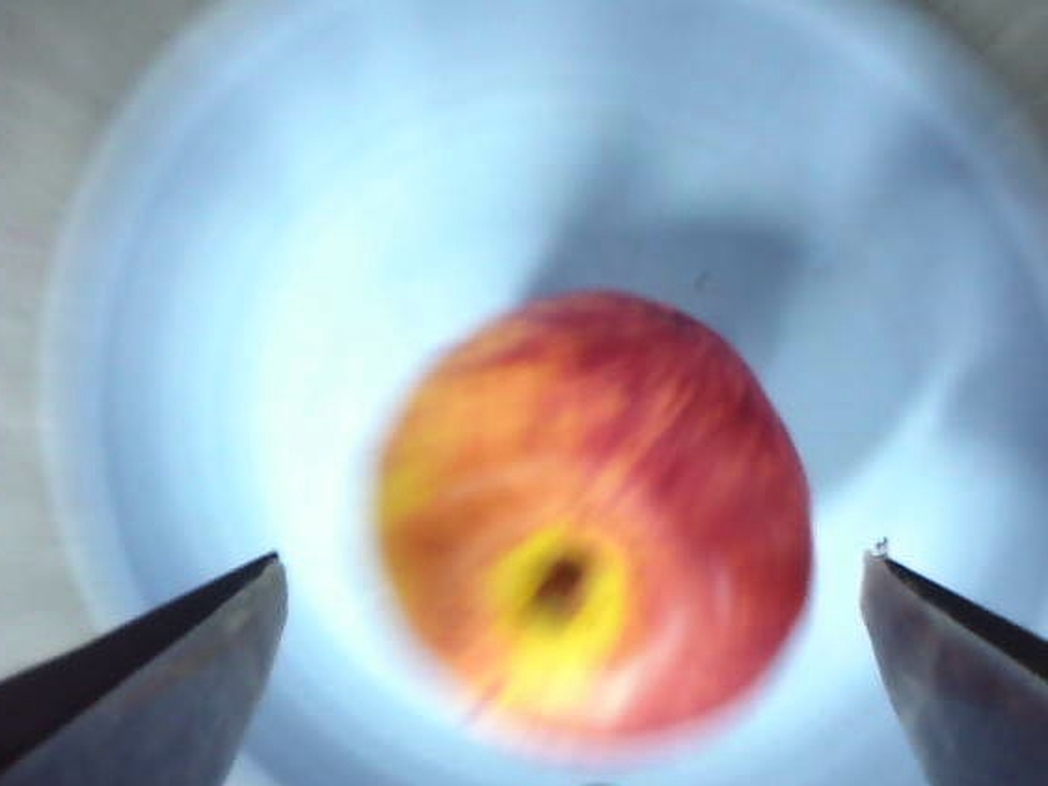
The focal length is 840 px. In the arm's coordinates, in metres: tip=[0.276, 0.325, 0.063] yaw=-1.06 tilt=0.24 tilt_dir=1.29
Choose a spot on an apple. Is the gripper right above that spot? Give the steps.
Apple: pixel (600, 567)
Spot straight below the gripper: (585, 576)
Gap right in the image ≈ 0.004 m
Gap up in the image ≈ 0.008 m
Image right, in the arm's axes = (cos(yaw), sin(yaw)) = (cos(-1.06), sin(-1.06)) = (0.489, -0.872)
Image up, in the arm's axes = (-sin(yaw), cos(yaw)) = (0.872, 0.489)
Move = gap right × image right + gap up × image up = 0.004 × (0.489, -0.872) + 0.008 × (0.872, 0.489) = (0.009, 0.000) m
New position = tip + move = (0.276, 0.325) + (0.009, 0.000) = (0.285, 0.325) m
Distance to move = √(0.009² + 0.000²) = 0.009 m
Lined up (within 0.02 m)? 0.009 < 0.02, so yes
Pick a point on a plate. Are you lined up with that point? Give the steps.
Plate: pixel (220, 343)
Spot straight below the gripper: (585, 576)
Gap right in the image ≈ -0.091 m
Gap up in the image ≈ 0.028 m
Image right, in the arm's axes = (cos(yaw), sin(yaw)) = (cos(-1.06), sin(-1.06)) = (0.489, -0.872)
Image up, in the arm's axes = (-sin(yaw), cos(yaw)) = (0.872, 0.489)
Move = gap right × image right + gap up × image up = -0.091 × (0.489, -0.872) + 0.028 × (0.872, 0.489) = (-0.020, 0.093) m
New position = tip + move = (0.276, 0.325) + (-0.020, 0.093) = (0.256, 0.418) m
Distance to move = √((-0.020)² + 0.093²) = 0.095 m
Lined up (within 0.02 m)? 0.095 ≥ 0.02, so no
